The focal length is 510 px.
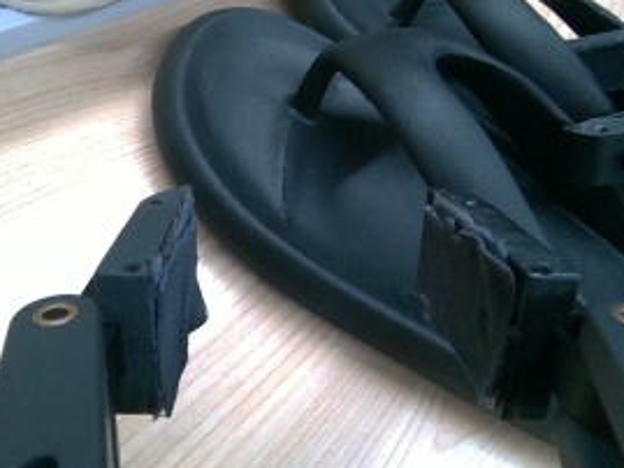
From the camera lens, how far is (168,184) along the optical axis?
17.9cm

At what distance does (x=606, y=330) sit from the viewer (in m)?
0.069

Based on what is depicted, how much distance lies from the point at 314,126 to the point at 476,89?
0.211 ft

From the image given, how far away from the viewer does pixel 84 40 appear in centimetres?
18.9

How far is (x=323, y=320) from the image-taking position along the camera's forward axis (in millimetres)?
184

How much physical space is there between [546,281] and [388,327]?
9.9cm

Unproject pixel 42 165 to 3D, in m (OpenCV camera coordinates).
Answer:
(-0.091, -0.023, 0.161)

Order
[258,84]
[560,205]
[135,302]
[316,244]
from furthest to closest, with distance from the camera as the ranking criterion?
1. [560,205]
2. [258,84]
3. [316,244]
4. [135,302]

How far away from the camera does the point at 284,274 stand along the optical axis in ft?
0.549

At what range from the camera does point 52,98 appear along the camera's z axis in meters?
0.173

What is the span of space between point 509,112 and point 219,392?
0.154m

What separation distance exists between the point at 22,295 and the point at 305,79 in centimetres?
12.4

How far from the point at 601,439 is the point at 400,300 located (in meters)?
0.103

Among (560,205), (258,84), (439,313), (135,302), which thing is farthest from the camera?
(560,205)

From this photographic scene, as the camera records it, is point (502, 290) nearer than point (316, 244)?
Yes

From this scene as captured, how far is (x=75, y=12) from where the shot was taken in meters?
0.181

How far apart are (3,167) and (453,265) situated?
0.143m

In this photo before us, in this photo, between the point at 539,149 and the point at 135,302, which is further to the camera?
the point at 539,149

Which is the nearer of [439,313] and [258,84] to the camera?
[439,313]

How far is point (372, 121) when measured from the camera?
213mm

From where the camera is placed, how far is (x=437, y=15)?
0.802 feet

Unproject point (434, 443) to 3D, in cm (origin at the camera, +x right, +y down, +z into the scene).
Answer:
(4.2, 7.3, 18.3)

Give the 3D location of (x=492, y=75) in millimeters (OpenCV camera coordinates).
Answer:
(67, -60, 195)
